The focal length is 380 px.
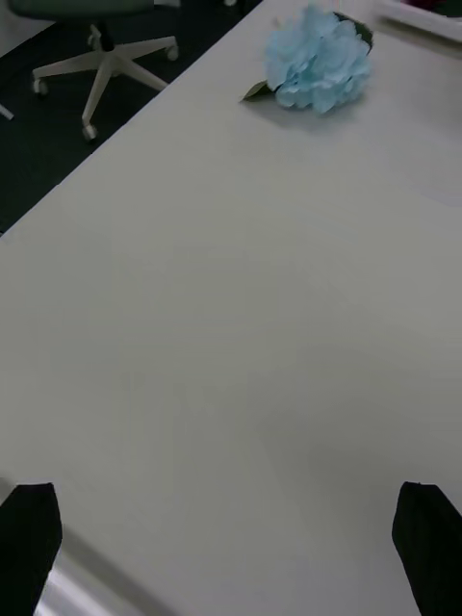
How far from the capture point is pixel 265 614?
1.042 feet

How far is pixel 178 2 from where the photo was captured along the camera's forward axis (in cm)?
200.6

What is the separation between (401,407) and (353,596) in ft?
0.583

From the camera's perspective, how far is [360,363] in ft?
1.359

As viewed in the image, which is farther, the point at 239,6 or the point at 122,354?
the point at 239,6

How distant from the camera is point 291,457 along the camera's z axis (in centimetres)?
37.2

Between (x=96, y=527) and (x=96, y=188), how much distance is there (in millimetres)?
411

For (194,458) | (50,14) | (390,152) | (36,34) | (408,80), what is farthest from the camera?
(36,34)

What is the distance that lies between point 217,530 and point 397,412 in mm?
216

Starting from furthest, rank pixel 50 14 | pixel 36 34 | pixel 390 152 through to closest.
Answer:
pixel 36 34, pixel 50 14, pixel 390 152

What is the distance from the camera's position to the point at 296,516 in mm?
349

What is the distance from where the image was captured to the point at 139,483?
0.360 m

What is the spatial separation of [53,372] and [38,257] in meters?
0.154

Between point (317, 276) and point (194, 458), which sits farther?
point (317, 276)

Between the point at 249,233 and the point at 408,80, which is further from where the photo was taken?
the point at 408,80

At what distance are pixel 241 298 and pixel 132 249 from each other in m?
0.152

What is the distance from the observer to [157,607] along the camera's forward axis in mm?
318

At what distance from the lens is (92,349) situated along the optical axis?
41.7 cm

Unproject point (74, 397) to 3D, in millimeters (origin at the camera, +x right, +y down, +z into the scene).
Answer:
(-162, 94, 394)

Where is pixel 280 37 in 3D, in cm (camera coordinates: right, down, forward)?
(7.5, -39.4, 54.1)

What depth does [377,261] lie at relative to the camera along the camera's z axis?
0.472 meters

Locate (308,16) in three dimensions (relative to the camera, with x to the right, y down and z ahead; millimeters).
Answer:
(109, -402, 513)

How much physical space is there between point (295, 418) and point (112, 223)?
0.331 metres
